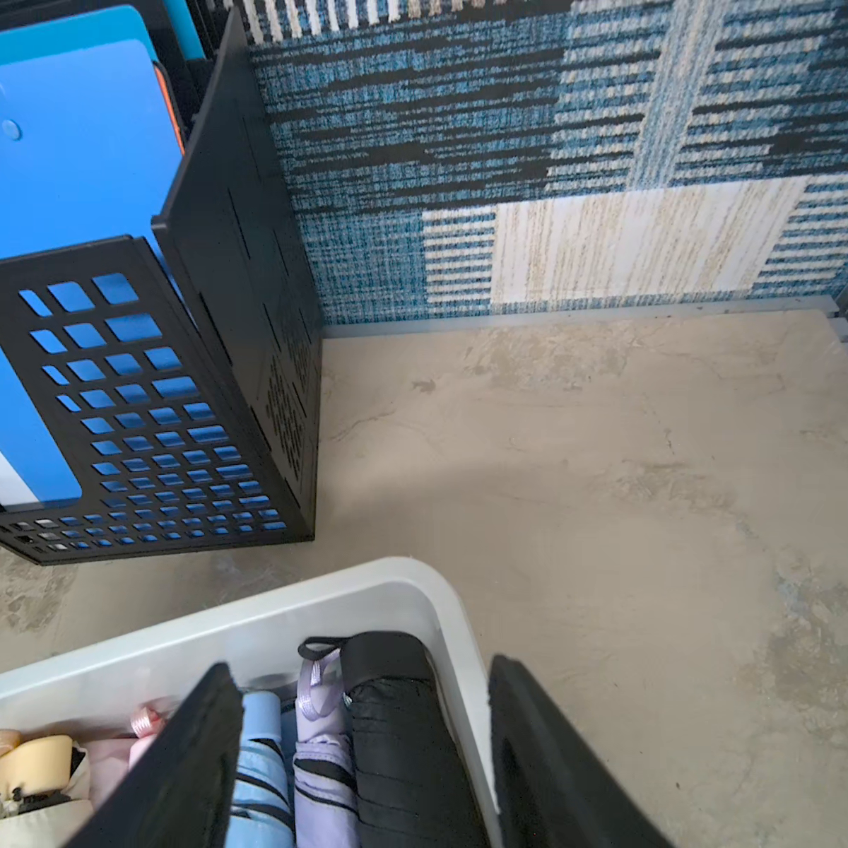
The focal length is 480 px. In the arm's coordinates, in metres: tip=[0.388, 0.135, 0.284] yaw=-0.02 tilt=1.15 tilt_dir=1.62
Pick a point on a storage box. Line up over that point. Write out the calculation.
Storage box: at (165, 655)
Spot straight below the gripper: (419, 774)
Error right in the image ≈ -0.121 m
Error up in the image ≈ 0.043 m
Image right, in the arm's axes = (cos(yaw), sin(yaw)) = (cos(-0.02), sin(-0.02)) = (1.000, -0.020)
Image up, in the arm's axes = (-sin(yaw), cos(yaw)) = (0.020, 1.000)
Move = error right × image right + error up × image up = -0.121 × (1.000, -0.020) + 0.043 × (0.020, 1.000) = (-0.120, 0.045) m
New position = tip + move = (0.388, 0.135) + (-0.120, 0.045) = (0.268, 0.180) m
Length of the move = √((-0.120)² + 0.045²) = 0.128 m
Lined up already (within 0.02 m)? 0.128 ≥ 0.02, so no
